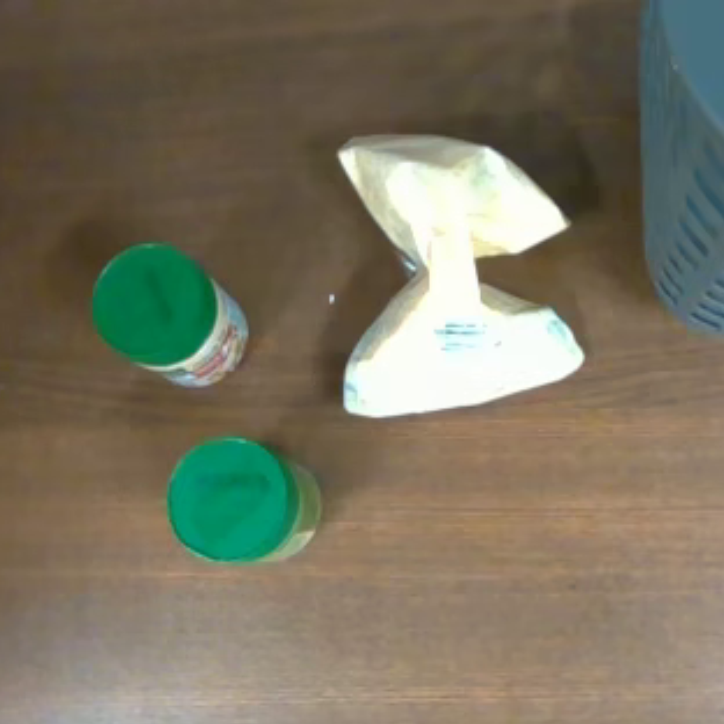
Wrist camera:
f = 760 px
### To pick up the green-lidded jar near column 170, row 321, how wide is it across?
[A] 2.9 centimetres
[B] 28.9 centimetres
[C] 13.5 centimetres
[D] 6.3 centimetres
[D]

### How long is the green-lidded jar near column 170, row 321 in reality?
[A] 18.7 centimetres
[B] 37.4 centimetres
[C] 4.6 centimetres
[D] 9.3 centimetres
[D]

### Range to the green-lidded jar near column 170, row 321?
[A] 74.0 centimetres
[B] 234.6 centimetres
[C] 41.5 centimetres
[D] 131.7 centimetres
[C]

